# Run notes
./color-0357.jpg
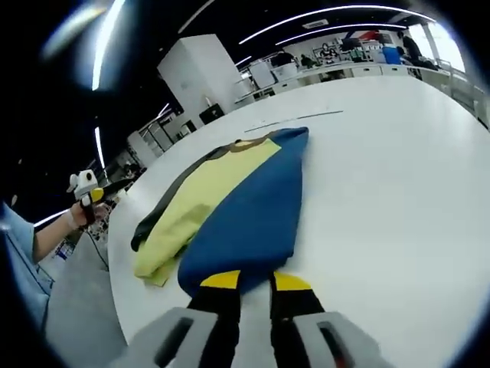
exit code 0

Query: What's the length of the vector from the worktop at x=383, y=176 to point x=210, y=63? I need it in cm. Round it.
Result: 325 centimetres.
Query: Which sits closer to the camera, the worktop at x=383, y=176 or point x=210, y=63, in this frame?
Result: The worktop at x=383, y=176.
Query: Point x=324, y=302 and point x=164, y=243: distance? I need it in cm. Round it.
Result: 19 centimetres.
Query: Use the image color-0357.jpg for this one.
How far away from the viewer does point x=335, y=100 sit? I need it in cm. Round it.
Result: 36 centimetres.
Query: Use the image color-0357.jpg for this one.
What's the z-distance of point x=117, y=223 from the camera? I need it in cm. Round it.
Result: 56 centimetres.
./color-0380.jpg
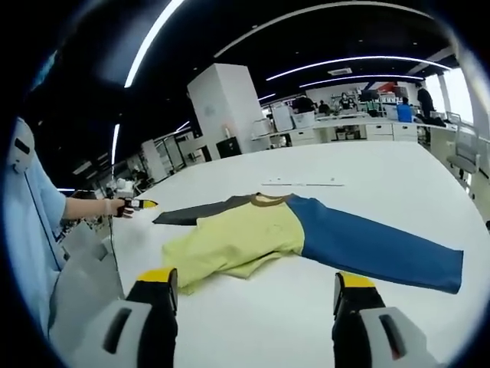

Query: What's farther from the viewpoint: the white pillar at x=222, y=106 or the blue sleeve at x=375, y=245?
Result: The white pillar.
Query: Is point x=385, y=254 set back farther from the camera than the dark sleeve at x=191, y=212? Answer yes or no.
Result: No.
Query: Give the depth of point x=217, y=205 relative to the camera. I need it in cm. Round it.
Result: 55 centimetres.
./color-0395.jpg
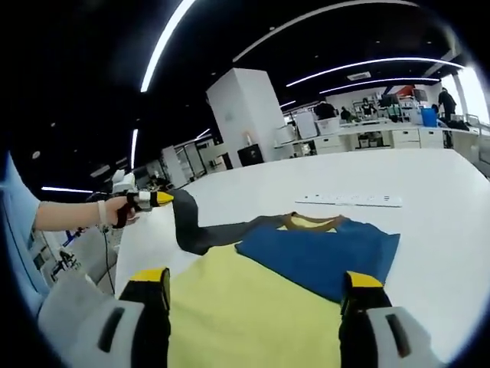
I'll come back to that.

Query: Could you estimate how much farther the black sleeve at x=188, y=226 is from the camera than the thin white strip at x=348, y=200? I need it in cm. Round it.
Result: 5 centimetres.
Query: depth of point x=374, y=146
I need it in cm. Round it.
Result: 346 centimetres.
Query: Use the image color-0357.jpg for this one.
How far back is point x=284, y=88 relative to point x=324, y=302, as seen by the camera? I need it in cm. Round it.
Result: 178 centimetres.
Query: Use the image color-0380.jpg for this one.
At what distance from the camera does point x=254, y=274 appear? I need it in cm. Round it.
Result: 25 centimetres.
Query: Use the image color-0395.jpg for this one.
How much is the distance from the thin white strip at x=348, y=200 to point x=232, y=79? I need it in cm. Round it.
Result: 307 centimetres.
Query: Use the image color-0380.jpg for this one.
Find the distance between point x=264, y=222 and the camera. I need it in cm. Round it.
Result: 37 centimetres.
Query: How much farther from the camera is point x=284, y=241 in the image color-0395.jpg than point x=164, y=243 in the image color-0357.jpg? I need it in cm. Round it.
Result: 12 centimetres.
